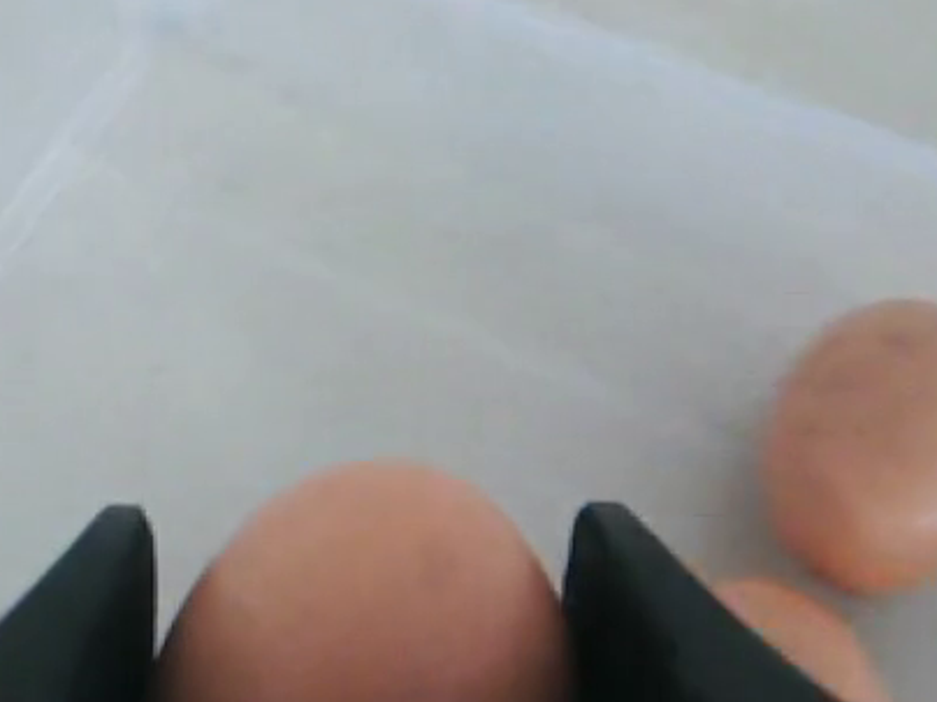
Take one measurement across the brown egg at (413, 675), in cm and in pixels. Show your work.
Physical span ≈ 3.6 cm
Edge pixels: (156, 675), (571, 675)
Apparent span = 571 - 156 = 415 px
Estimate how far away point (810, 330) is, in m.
0.26
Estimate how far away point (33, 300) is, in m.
0.27
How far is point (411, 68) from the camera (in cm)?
29.6
